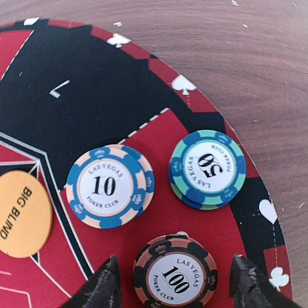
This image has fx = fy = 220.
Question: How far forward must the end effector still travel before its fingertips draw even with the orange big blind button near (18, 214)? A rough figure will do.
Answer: 1 centimeter

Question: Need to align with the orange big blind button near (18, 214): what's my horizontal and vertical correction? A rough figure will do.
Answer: Left by 9 centimeters, up by 2 centimeters

